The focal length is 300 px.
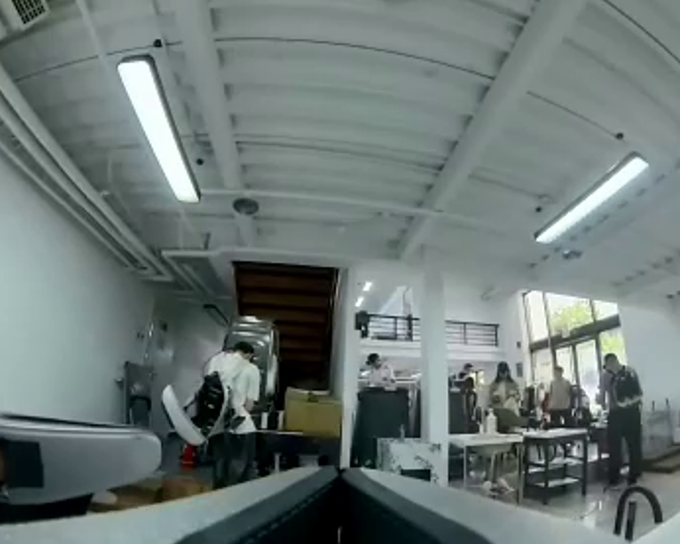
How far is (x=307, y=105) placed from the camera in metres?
1.862

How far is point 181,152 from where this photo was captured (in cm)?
177.9

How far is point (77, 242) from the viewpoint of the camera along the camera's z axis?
2.413 m

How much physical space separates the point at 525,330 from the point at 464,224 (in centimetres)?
329.3

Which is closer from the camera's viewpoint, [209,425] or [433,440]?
[209,425]

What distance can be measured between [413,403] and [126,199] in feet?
12.600

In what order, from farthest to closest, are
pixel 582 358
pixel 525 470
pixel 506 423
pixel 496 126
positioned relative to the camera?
1. pixel 582 358
2. pixel 506 423
3. pixel 525 470
4. pixel 496 126

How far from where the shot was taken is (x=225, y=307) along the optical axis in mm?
4413

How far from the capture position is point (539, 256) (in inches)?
131.23

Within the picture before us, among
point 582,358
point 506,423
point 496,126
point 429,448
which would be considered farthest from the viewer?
point 582,358

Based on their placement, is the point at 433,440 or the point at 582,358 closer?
the point at 433,440

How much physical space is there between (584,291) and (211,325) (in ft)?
18.507

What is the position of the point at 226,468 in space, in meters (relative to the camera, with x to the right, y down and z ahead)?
(-0.764, 1.279, 1.624)

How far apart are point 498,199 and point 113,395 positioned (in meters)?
4.665

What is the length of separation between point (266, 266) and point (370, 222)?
4.726 feet

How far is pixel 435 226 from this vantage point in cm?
303.6

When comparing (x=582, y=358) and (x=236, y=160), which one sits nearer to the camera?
(x=236, y=160)

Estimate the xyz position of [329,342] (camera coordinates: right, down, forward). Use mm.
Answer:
(-160, 1018, 4193)

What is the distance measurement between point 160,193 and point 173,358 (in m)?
2.625

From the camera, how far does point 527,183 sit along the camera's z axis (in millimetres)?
2301

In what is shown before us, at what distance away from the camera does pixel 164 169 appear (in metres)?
1.878

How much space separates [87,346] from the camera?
2.518m

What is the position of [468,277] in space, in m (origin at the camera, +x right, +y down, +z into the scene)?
(1.561, 0.041, 3.455)
